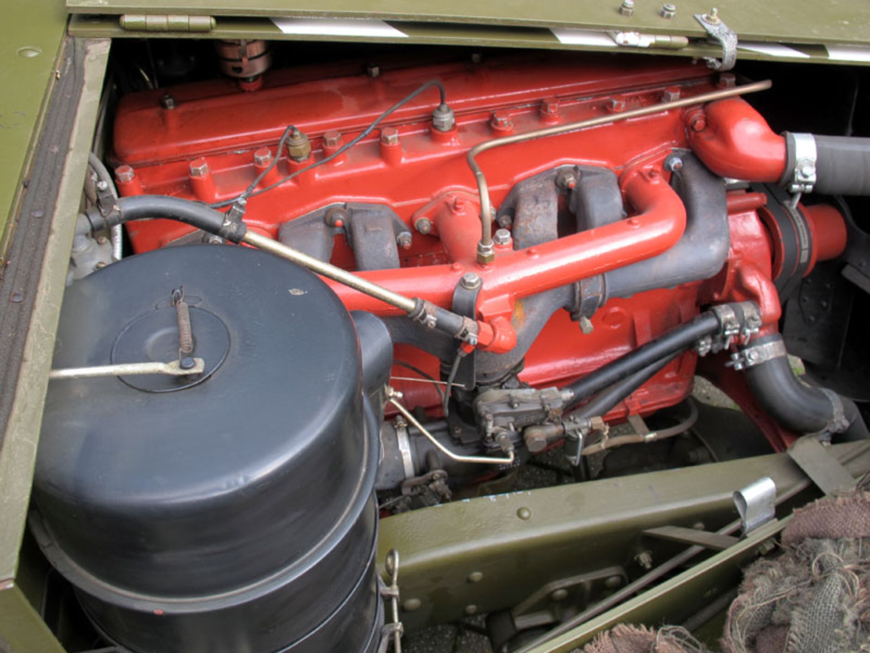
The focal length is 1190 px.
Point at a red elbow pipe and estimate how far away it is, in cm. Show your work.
Pixel: (543, 259)
Edges: (348, 308), (685, 214)
Size in pixels = √((685 − 348)² + (308 − 214)²) = 350 px
True size ≈ 35.8 cm
Distance = focal length × true size ÷ size in pixels = 1190 × 35.8 ÷ 350 = 121.7 cm
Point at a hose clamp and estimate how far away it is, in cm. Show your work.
Pixel: (758, 354)
Edges: (727, 364), (785, 346)
Size in pixels = √((785 − 727)² + (364 − 346)²) = 61 px
True size ≈ 7.2 cm
Distance = focal length × true size ÷ size in pixels = 1190 × 7.2 ÷ 61 = 140.5 cm
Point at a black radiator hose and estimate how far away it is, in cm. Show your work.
Pixel: (655, 352)
Edges: (566, 401), (752, 304)
Size in pixels = √((752 − 566)² + (401 − 304)²) = 210 px
True size ≈ 24.0 cm
Distance = focal length × true size ÷ size in pixels = 1190 × 24.0 ÷ 210 = 136.0 cm
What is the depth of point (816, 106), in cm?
144.6
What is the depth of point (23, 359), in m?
0.864
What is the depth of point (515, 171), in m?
1.304
